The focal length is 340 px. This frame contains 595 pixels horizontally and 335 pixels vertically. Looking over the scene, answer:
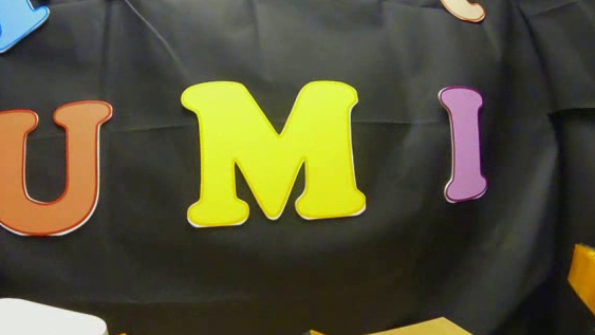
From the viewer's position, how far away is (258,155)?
0.593 metres

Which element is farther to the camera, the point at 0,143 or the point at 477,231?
the point at 477,231

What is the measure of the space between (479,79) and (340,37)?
390 mm

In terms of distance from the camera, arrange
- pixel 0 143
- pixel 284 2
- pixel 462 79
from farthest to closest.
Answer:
pixel 462 79
pixel 284 2
pixel 0 143

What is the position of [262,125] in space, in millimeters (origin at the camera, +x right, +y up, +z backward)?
(-61, 87, -602)

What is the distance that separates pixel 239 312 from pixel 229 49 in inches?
22.54

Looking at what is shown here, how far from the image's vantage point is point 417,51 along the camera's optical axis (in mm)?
727

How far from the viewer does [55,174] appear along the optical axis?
0.493 meters

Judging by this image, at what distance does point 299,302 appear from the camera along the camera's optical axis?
24.15 inches

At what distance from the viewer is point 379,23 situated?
2.339ft

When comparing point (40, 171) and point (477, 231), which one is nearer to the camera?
point (40, 171)

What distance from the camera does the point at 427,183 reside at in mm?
684

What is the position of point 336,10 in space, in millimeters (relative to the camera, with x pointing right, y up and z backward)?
(106, 401, -688)

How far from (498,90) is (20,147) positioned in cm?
111.6

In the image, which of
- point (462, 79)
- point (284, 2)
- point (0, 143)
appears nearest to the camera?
point (0, 143)

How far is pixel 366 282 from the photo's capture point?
65.1cm

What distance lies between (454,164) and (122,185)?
685 mm

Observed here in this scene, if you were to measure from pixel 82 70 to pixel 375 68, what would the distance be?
1.940 ft

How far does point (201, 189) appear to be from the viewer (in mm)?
561

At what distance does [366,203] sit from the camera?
0.640 metres

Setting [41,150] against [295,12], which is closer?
[41,150]

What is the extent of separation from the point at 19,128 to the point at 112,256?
34.1 cm

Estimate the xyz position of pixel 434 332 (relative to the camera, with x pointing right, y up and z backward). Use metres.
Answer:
(0.362, -0.434, -0.692)
